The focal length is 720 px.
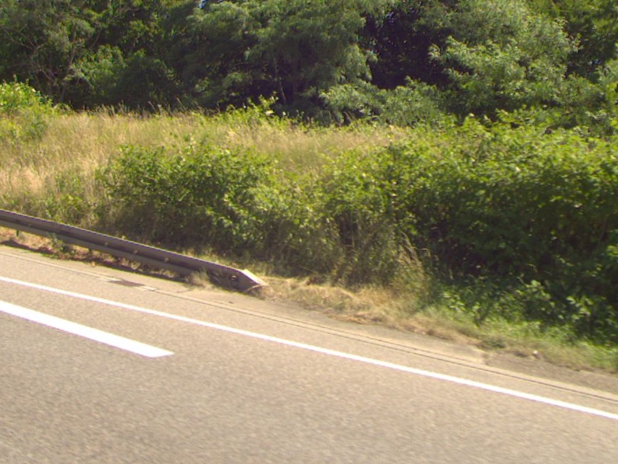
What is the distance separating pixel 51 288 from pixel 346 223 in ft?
17.7

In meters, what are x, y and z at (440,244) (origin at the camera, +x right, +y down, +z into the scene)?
(2.24, 0.20, 12.41)

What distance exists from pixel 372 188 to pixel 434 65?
71.0ft

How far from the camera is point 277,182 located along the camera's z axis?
11897 millimetres

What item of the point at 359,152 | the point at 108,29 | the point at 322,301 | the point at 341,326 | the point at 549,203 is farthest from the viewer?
the point at 108,29

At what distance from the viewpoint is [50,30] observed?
37.5 m

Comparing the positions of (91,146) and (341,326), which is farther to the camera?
(91,146)

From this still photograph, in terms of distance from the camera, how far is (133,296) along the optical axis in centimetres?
947

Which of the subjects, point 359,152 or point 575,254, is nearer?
point 575,254

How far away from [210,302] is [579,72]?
22.0m

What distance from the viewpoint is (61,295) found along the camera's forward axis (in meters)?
8.79

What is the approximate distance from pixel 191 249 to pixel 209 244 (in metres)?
0.37

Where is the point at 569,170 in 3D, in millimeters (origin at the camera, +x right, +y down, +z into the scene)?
(3765, -866, 10525)

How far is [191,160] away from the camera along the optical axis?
43.4 feet

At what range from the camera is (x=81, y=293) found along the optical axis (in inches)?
354

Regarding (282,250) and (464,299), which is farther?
(282,250)

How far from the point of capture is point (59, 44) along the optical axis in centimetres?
3754

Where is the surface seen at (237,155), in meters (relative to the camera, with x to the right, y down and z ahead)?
(-1.34, -1.38, 13.30)

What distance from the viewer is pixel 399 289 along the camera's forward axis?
10.7 m

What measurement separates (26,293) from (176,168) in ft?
16.0

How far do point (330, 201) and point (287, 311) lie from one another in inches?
146

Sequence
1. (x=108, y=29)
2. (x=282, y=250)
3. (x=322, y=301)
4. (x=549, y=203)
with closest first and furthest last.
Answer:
(x=322, y=301), (x=549, y=203), (x=282, y=250), (x=108, y=29)

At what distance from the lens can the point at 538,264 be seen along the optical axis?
10.8 metres
